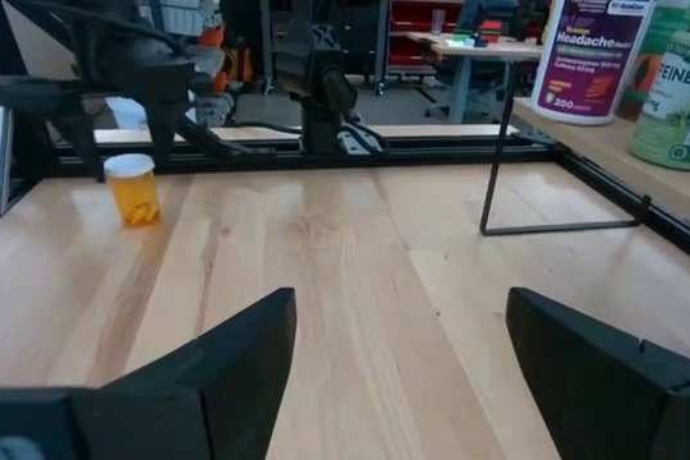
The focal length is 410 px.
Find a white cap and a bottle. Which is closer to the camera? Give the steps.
White cap: pixel (130, 165), depth ≈ 41.0 cm
Bottle: pixel (598, 26), depth ≈ 27.4 cm
Depths: 27.4 < 41.0
Closer: bottle
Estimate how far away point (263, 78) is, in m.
3.85
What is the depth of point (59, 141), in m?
0.55
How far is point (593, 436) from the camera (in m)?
0.07
